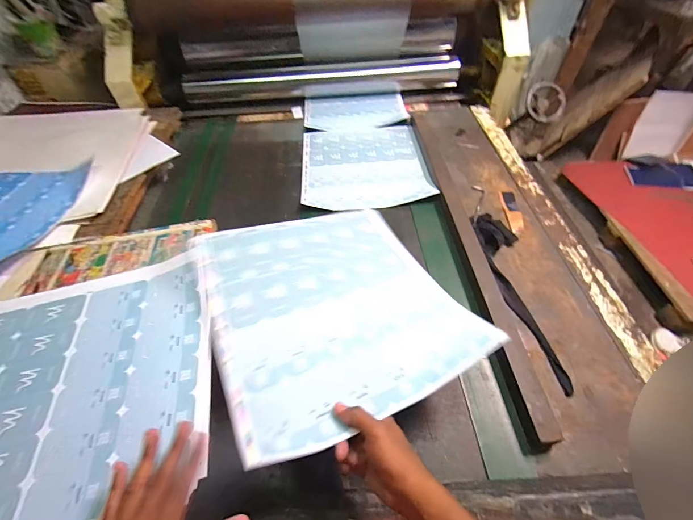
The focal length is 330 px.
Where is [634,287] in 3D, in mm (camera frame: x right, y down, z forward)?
(1383, 132, 1574)

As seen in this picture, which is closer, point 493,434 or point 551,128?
point 493,434

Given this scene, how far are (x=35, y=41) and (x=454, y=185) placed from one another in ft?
4.53

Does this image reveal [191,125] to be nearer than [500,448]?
No

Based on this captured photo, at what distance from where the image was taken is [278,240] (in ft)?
1.96

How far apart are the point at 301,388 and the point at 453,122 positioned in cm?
102.5

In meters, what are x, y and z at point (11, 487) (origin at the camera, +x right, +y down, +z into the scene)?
(-0.390, 0.265, 0.382)

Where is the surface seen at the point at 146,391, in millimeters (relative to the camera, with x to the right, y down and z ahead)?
(-265, 175, 435)

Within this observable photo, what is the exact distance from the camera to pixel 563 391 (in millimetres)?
547

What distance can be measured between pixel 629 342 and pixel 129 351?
840 mm

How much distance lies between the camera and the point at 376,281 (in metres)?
0.58

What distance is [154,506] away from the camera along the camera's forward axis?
1.009 feet

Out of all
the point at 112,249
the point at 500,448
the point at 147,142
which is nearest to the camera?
the point at 500,448

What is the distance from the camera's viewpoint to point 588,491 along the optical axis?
448mm

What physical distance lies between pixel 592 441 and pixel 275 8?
1367 mm

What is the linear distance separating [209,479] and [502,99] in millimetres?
1317

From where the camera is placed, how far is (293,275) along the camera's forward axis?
0.56 meters

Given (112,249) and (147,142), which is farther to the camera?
(147,142)

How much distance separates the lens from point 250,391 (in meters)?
0.43

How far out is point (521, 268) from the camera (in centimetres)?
70.9

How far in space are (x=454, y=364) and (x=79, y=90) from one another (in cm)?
153.3

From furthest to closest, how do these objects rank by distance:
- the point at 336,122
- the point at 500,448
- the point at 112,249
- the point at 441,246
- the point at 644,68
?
the point at 644,68
the point at 336,122
the point at 441,246
the point at 112,249
the point at 500,448

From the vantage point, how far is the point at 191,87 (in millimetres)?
1141
